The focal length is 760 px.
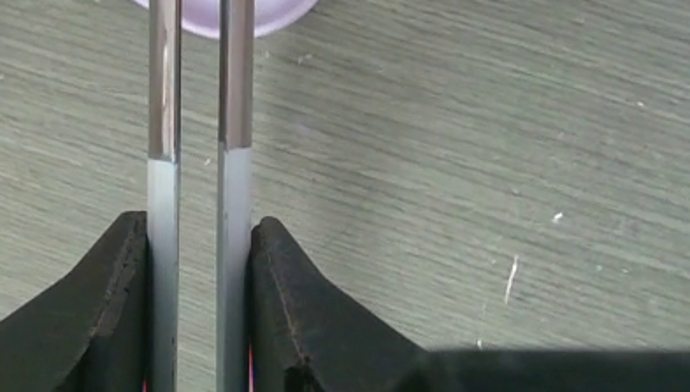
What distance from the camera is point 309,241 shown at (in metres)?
0.261

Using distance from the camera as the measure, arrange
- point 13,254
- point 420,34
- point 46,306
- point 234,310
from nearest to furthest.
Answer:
point 46,306
point 234,310
point 420,34
point 13,254

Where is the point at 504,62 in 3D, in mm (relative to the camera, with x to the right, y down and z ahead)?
(48, -41, 242)

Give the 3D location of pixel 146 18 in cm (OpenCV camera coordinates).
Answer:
(-6.6, -5.9, 24.3)

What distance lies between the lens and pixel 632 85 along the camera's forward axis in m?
0.242

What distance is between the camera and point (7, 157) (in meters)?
0.259

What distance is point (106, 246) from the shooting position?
0.117 meters

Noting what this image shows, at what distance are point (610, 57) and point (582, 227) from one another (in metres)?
0.053

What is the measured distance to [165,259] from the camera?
0.124 m

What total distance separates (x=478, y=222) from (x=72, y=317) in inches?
7.19

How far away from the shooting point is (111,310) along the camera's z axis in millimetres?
94

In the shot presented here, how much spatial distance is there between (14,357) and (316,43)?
7.18 inches

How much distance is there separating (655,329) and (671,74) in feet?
0.264

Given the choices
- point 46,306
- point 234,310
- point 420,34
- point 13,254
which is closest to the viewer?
point 46,306

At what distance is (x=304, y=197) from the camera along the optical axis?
0.842 ft

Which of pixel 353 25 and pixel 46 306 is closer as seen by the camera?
pixel 46 306

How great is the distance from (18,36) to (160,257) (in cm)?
16.2

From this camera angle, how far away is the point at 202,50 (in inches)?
9.67

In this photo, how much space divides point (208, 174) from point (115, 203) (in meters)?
0.036

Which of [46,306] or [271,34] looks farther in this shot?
[271,34]

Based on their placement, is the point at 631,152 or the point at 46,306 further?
the point at 631,152

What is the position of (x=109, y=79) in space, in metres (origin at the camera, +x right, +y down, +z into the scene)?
(-0.080, -0.039, 0.249)

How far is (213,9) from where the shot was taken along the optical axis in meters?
0.234
